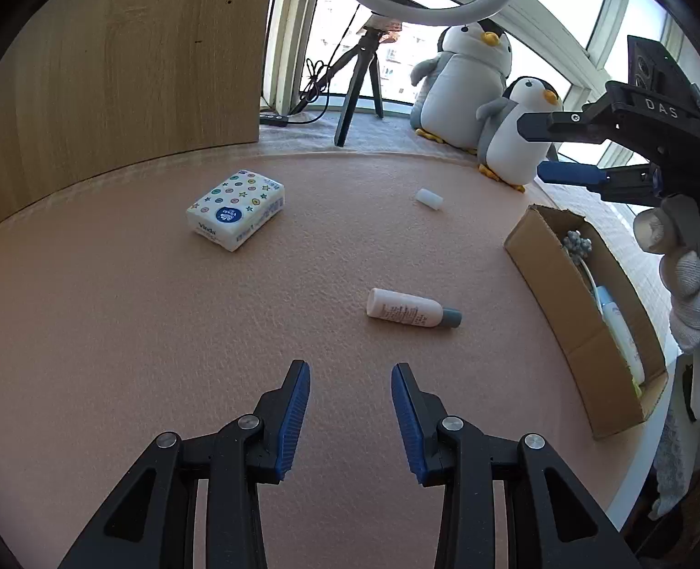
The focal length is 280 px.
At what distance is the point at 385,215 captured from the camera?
282 millimetres

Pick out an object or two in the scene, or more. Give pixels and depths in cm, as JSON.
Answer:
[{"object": "small white cylinder", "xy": [429, 198], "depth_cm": 30.5}, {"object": "open cardboard box", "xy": [550, 275], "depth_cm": 23.4}, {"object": "small pink bottle", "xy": [413, 309], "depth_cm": 19.8}, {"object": "tissue pack", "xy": [237, 209], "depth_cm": 20.6}]

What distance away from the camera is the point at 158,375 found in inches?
5.68

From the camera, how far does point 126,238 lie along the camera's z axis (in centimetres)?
20.0

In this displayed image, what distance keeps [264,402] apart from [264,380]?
7.9cm

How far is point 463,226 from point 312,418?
0.261 metres

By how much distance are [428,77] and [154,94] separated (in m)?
0.459

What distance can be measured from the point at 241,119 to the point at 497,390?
0.413 m

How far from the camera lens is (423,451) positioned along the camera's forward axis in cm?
6.5

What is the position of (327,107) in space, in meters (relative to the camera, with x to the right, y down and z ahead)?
(-0.042, -0.332, 0.453)

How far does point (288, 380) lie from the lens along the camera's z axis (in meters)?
0.101

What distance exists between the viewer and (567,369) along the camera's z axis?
0.696 ft

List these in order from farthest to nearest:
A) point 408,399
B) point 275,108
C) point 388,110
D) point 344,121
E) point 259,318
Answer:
point 388,110 → point 275,108 → point 344,121 → point 259,318 → point 408,399

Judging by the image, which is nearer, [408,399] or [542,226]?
[408,399]

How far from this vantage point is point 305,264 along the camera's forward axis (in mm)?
223

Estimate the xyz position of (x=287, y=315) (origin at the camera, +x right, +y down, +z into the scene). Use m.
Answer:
(-0.043, 0.022, 0.192)

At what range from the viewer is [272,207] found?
0.235 m

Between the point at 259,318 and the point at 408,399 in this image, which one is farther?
the point at 259,318
